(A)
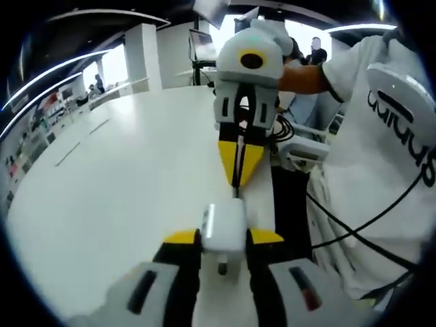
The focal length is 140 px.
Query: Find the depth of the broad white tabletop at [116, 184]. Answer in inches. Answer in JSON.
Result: {"result_in": 7}
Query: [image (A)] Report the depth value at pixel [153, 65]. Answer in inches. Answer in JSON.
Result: {"result_in": 128}
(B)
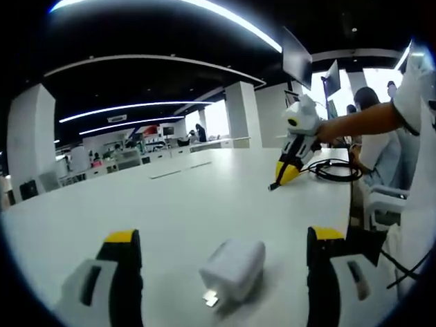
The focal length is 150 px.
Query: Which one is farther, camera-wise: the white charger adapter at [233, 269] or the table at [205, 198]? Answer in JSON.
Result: {"result": "table"}
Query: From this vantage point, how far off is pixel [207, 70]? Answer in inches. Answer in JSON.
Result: {"result_in": 133}
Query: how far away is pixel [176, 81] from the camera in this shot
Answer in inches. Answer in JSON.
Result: {"result_in": 143}
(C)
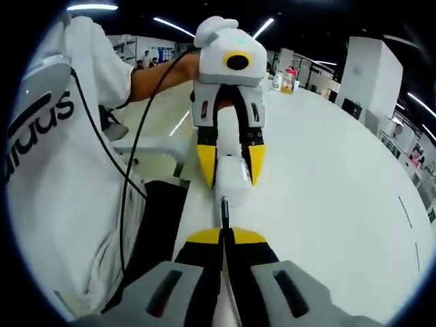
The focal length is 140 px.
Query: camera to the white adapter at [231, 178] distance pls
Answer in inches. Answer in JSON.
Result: {"result_in": 6}
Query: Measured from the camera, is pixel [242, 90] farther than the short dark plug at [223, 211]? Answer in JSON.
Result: {"result": true}
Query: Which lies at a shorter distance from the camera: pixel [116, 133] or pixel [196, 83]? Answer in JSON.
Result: {"result": "pixel [196, 83]"}
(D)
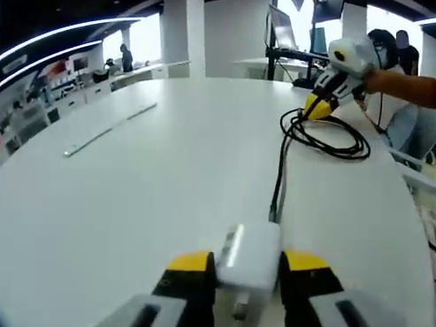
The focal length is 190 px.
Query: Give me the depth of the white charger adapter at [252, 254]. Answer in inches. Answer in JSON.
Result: {"result_in": 4}
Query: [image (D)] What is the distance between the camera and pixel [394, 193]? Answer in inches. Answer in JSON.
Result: {"result_in": 6}
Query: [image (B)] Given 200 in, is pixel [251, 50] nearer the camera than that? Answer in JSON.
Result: {"result": true}
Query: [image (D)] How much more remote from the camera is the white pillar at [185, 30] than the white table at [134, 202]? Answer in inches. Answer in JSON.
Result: {"result_in": 125}
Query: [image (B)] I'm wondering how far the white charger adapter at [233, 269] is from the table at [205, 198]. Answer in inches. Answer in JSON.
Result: {"result_in": 9}
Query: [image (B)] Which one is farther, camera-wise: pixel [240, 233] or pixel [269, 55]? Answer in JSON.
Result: {"result": "pixel [269, 55]"}
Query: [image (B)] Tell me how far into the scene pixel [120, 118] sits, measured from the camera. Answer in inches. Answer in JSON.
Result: {"result_in": 188}
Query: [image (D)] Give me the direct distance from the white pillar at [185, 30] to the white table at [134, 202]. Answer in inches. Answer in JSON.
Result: {"result_in": 175}
